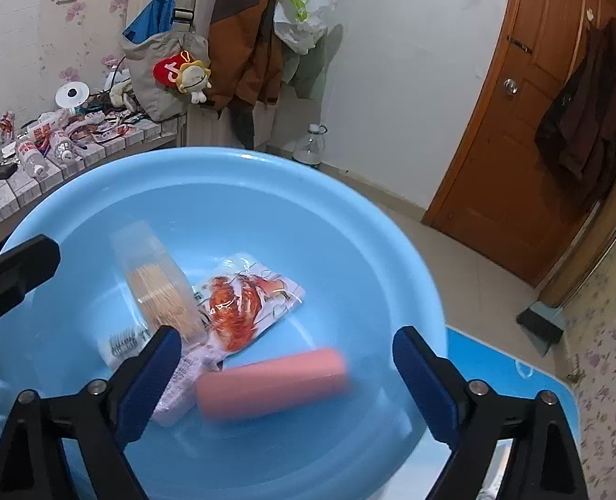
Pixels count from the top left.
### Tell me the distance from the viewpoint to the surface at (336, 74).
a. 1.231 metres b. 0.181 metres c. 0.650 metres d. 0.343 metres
a

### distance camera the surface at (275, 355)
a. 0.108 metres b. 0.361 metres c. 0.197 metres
c

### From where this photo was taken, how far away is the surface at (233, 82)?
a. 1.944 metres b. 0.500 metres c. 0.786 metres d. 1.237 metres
c

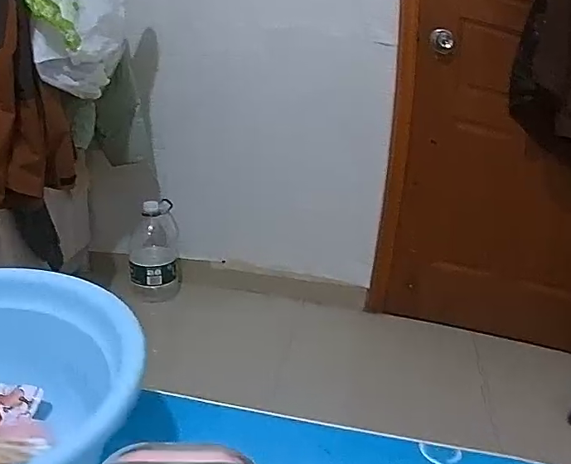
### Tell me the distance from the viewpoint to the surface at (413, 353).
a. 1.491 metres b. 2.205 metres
a

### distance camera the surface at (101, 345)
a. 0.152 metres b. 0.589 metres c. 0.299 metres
c

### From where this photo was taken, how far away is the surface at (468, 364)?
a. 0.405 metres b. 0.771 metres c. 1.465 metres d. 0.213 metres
c

